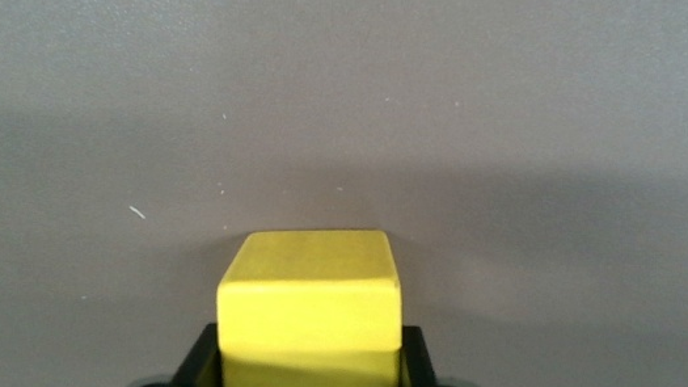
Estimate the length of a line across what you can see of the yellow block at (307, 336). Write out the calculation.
True size: about 4.9 cm
Opposite edges: (219, 338), (400, 335)
Size in pixels = sqrt((400 - 219)^2 + (338 - 335)^2) = 181 px
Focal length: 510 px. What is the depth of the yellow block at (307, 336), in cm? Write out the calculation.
Depth = focal length * true size / size in pixels = 510 * 4.9 / 181 = 13.8 cm
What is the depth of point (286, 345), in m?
0.136
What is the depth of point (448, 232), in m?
0.182
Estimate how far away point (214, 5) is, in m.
0.167
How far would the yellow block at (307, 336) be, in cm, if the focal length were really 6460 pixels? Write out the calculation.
Depth = focal length * true size / size in pixels = 6460 * 4.9 / 181 = 174.9 cm
